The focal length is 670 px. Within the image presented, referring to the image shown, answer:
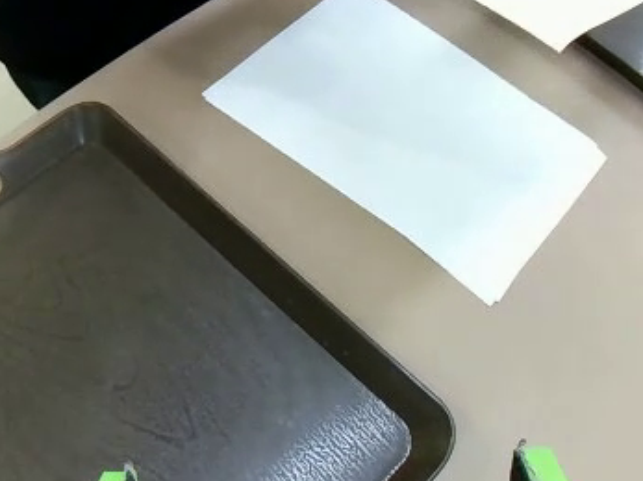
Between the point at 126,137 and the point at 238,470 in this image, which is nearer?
the point at 238,470

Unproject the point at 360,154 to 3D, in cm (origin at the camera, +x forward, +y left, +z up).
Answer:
(55.3, -3.3, 7.2)

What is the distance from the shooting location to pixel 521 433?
45.1cm

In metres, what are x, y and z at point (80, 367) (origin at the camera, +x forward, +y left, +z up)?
(0.431, 0.164, -0.086)

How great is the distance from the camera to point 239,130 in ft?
1.809

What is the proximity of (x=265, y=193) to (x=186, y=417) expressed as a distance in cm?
18.8

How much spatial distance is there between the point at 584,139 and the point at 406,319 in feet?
0.877

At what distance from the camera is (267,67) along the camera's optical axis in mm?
592

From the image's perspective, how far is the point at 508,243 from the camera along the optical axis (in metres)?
0.529

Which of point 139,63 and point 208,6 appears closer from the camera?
point 139,63

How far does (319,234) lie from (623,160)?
0.310m

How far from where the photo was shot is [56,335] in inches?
17.28

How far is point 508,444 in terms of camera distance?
17.56 inches

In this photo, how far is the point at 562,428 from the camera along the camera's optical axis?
45.6 centimetres

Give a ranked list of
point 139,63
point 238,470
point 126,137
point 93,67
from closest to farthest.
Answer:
point 238,470 → point 126,137 → point 139,63 → point 93,67

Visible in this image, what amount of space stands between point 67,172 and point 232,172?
0.436 feet

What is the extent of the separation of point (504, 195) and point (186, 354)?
294 millimetres

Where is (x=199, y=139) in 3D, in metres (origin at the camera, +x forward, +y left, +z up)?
(0.542, 0.100, 0.084)

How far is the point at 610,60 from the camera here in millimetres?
642

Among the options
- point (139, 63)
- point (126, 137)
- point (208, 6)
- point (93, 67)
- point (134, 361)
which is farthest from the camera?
point (93, 67)

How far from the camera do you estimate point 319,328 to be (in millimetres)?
456

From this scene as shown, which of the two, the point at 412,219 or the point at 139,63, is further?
the point at 139,63

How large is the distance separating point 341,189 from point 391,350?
0.139m
